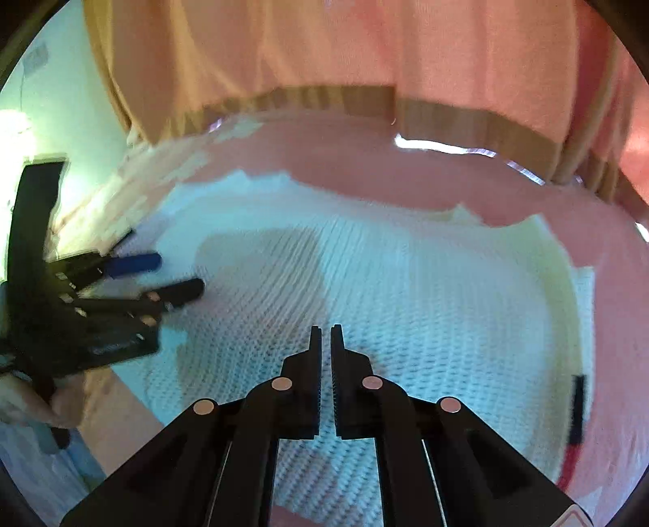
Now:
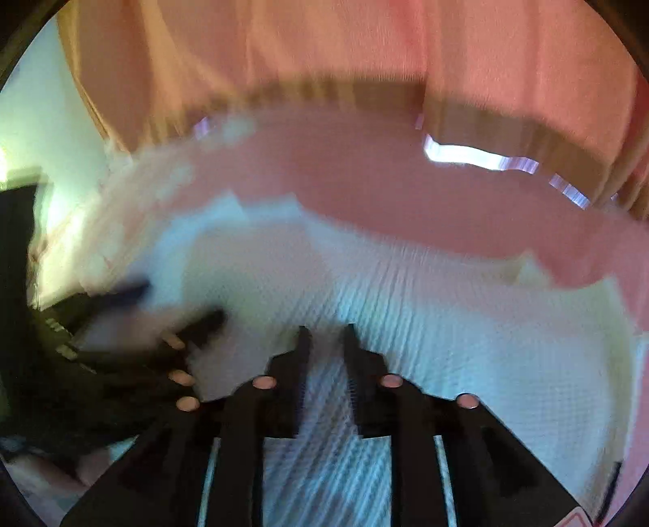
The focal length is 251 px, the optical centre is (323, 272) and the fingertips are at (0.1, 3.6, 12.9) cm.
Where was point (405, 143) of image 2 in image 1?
[380, 136]
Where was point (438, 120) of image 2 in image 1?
[403, 115]
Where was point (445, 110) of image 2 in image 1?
[408, 106]
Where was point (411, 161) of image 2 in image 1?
[381, 147]
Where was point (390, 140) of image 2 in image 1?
[367, 134]
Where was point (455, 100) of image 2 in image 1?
[416, 98]
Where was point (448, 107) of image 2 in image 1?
[410, 103]
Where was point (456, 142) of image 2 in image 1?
[420, 133]
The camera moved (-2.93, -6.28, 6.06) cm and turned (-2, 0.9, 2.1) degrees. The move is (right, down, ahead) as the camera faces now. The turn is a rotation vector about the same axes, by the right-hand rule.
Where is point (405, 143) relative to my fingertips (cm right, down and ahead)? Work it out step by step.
Match in image 1: (380, 136)
Lens distortion: too large to triangulate
Depth by eye ≈ 27.0 cm
Right of the camera ≈ 10.1 cm
Down from the camera ≈ -16.0 cm
Offset = (right, down, depth) - fingertips = (10.1, -16.0, 27.0) - (0.1, 3.6, 12.9) = (10.0, -19.6, 14.1) cm
Between the fingers? no
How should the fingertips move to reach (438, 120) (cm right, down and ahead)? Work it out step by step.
Match in image 1: (403, 115)
Lens distortion: too large to triangulate
Depth by eye ≈ 22.2 cm
Right of the camera ≈ 12.8 cm
Down from the camera ≈ -17.1 cm
Offset = (right, down, depth) - fingertips = (12.8, -17.1, 22.2) - (0.1, 3.6, 12.9) = (12.7, -20.7, 9.3) cm
Between the fingers? no
